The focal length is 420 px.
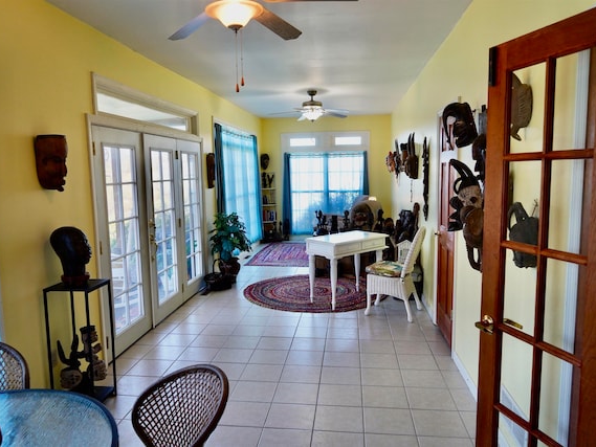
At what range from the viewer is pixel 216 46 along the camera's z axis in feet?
11.8

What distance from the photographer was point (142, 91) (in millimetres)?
3831

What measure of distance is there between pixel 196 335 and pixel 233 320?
483mm

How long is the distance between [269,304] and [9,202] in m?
3.03

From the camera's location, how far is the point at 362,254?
598 centimetres

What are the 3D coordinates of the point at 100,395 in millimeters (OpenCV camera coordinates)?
(-1343, 1165, 2809)

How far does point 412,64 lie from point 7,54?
3.59 metres

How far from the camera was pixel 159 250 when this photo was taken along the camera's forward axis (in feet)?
14.0

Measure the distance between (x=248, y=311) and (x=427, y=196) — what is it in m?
2.32

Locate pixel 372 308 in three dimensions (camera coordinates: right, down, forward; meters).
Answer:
(0.83, 0.95, 4.67)

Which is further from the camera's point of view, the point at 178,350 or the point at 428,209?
the point at 428,209

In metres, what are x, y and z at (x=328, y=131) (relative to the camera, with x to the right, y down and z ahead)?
(0.63, -1.93, 8.76)

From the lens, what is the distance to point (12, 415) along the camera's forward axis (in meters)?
1.47

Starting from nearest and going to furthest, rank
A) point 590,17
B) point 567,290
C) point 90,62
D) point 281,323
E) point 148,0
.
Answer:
point 590,17 < point 567,290 < point 148,0 < point 90,62 < point 281,323

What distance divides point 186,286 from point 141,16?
3039 millimetres

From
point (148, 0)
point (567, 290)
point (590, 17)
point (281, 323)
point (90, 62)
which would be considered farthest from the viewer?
point (281, 323)

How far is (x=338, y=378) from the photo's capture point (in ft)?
10.2

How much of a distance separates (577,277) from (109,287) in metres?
2.71

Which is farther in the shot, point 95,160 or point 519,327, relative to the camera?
point 95,160

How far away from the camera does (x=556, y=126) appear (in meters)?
1.63

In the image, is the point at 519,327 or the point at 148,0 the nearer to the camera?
the point at 519,327

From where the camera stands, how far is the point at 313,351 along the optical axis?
11.8 ft

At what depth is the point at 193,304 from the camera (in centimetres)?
490
